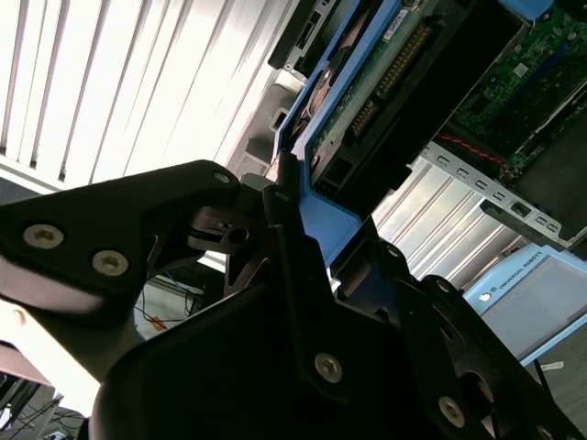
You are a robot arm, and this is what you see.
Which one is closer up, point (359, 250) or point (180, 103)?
point (359, 250)

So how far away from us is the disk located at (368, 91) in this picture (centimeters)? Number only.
12.4

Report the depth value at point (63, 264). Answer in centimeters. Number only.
6.2

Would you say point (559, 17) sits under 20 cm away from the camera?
no

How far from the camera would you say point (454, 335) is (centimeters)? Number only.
10.7

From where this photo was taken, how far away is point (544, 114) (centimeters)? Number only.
37.3

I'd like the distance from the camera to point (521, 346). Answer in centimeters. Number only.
64.5

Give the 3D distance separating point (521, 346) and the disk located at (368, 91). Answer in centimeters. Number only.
70.4

